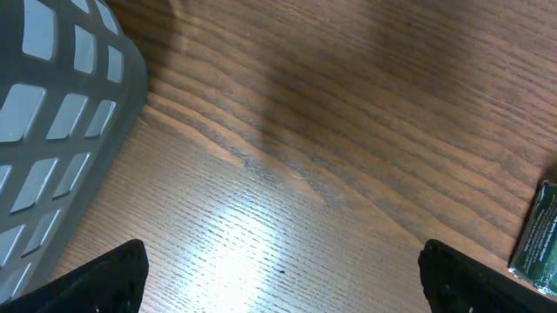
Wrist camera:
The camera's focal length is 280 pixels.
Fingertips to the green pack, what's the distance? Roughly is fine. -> 18 centimeters
